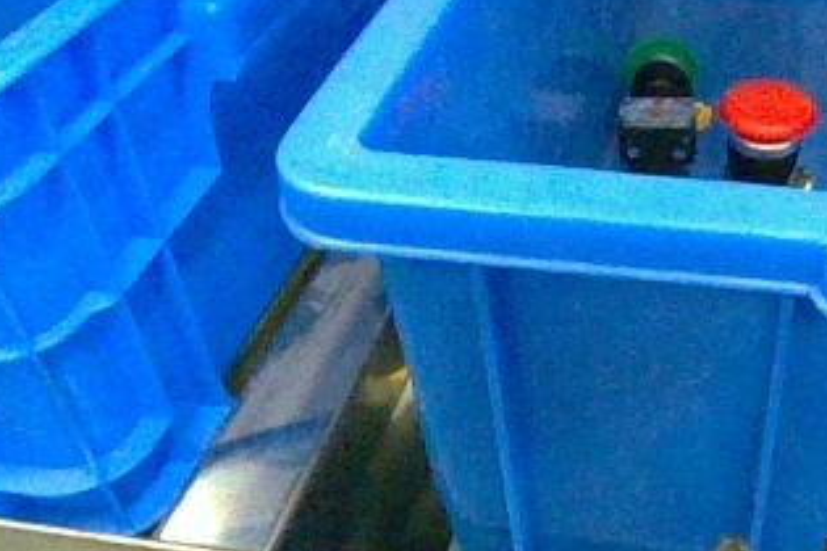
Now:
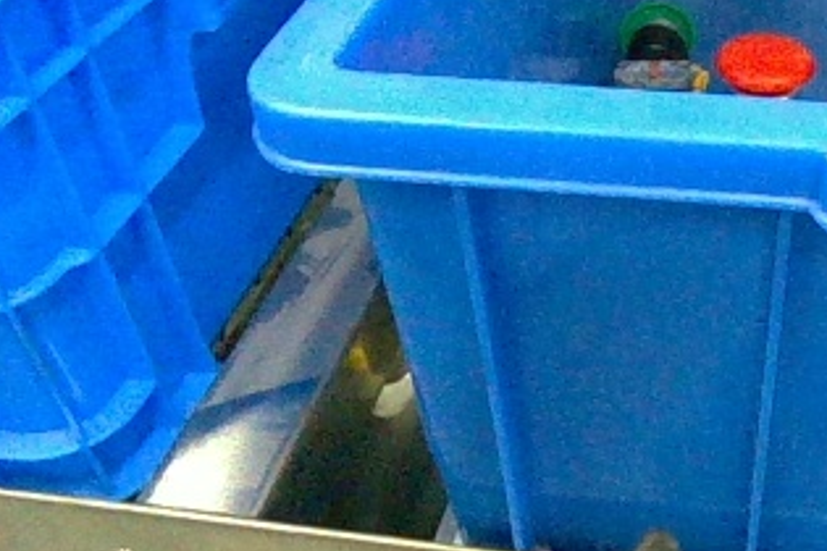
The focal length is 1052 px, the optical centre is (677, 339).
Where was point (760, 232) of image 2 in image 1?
[762, 310]
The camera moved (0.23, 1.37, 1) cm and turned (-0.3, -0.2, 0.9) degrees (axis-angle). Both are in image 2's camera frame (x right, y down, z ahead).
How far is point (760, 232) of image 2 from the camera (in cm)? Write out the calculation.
In image 1: (762, 310)
Lens distortion: small
With the camera's turn undone = (762, 310) rotated by (0.3, 0.2, -0.9) degrees = (765, 303)
Shift in y = 303 − 232 = 71 px
Pixels from centre = 303 − 339 = -36 px
Depth = (focal length × move down − pixels from centre × move ahead) / shift = (1052 × 1.37 − (-36) × 1) / 71 = (1441.24 − (-36)) / 71 = 1477.24 / 71 = 20.8 cm
